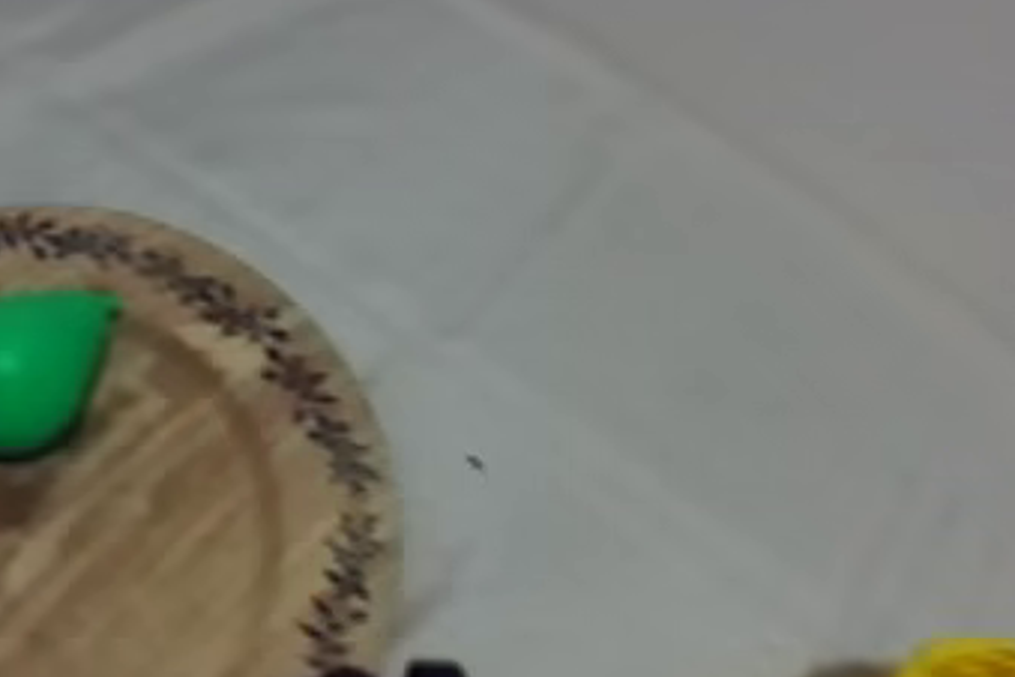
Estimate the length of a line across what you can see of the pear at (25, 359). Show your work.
True size ≈ 6.3 cm
Opposite edges: (25, 295), (25, 456)
Apparent size = 456 - 295 = 161 px
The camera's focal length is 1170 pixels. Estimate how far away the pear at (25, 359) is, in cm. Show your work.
Distance = focal length × true size / apparent size = 1170 × 6.3 / 161 = 45.8 cm
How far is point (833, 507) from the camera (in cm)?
52.5
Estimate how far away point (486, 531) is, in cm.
48.9
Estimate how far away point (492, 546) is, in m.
0.487
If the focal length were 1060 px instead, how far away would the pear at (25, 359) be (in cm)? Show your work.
Distance = focal length × true size / apparent size = 1060 × 6.3 / 161 = 41.5 cm
